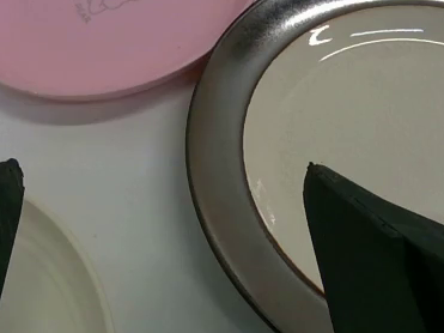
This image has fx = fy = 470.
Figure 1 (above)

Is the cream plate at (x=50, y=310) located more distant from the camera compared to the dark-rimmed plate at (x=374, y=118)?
no

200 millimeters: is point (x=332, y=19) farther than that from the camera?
yes

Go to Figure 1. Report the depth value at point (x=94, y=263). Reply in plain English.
Point (x=94, y=263) appears at a camera distance of 218 millimeters.

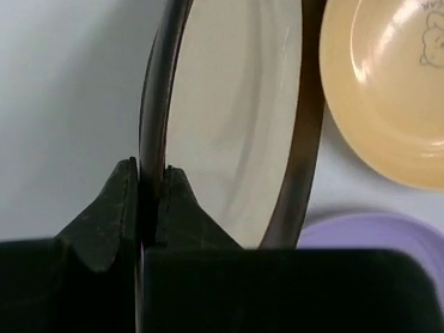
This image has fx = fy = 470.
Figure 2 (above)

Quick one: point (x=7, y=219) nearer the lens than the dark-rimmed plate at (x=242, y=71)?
no

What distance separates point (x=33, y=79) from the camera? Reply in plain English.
The depth of point (x=33, y=79) is 275 millimeters.

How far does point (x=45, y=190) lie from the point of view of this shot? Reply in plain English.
The range from the camera to point (x=45, y=190) is 301 millimeters.

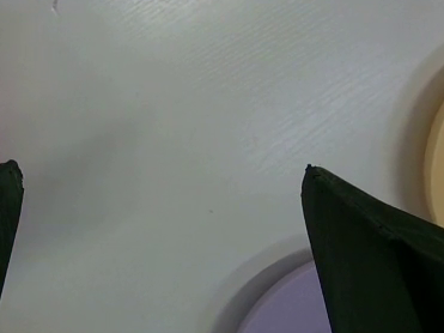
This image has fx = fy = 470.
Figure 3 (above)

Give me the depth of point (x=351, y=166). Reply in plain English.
In camera coordinates, point (x=351, y=166) has a depth of 361 millimeters.

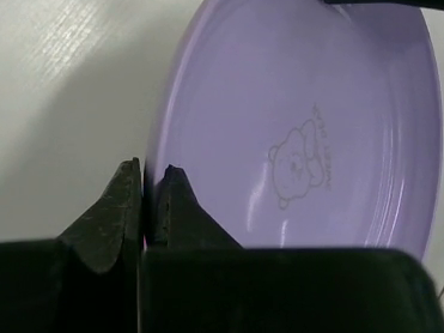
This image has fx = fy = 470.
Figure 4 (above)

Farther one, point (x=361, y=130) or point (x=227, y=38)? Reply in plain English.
As for point (x=361, y=130) and point (x=227, y=38), the farther away is point (x=361, y=130).

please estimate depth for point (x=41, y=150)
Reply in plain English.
Point (x=41, y=150) is at a depth of 316 millimeters.

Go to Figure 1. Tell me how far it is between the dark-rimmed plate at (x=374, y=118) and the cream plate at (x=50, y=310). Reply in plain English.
A straight line from the dark-rimmed plate at (x=374, y=118) to the cream plate at (x=50, y=310) would be 179 millimeters long.

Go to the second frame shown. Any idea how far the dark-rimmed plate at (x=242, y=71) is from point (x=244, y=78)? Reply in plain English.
The distance of the dark-rimmed plate at (x=242, y=71) from point (x=244, y=78) is about 5 millimeters.

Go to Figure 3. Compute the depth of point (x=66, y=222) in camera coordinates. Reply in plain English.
From the lens, point (x=66, y=222) is about 305 millimeters away.

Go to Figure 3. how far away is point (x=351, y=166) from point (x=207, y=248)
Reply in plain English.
Measured point to point, point (x=207, y=248) and point (x=351, y=166) are 123 millimeters apart.

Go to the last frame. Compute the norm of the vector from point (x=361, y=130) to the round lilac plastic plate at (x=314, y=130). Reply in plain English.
A straight line from point (x=361, y=130) to the round lilac plastic plate at (x=314, y=130) would be 37 millimeters long.

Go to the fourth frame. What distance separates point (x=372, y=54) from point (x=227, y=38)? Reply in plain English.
The distance from point (x=372, y=54) to point (x=227, y=38) is 101 millimeters.

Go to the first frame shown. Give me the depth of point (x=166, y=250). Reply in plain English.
Relative to the camera, point (x=166, y=250) sits at a depth of 220 millimeters.

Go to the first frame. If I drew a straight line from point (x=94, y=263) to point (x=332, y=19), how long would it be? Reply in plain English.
Measured point to point, point (x=94, y=263) and point (x=332, y=19) are 183 millimeters apart.

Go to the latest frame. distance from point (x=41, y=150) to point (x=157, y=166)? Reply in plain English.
Point (x=157, y=166) lies at a distance from point (x=41, y=150) of about 211 millimeters.

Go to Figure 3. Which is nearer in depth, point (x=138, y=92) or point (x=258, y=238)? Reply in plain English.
Between point (x=138, y=92) and point (x=258, y=238), the one closer to the camera is point (x=138, y=92).

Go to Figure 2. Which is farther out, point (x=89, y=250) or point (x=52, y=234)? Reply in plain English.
For point (x=89, y=250) versus point (x=52, y=234), the deeper object is point (x=52, y=234).

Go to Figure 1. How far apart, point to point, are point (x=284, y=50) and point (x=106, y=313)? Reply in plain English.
Measured point to point, point (x=284, y=50) and point (x=106, y=313) are 161 millimeters apart.

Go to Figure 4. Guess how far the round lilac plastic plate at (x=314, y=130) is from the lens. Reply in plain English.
The range from the camera to the round lilac plastic plate at (x=314, y=130) is 221 millimeters.

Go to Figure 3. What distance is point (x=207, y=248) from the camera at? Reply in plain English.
Measured from the camera, point (x=207, y=248) is 343 millimeters away.

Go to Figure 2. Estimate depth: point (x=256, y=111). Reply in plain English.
The depth of point (x=256, y=111) is 247 millimeters.

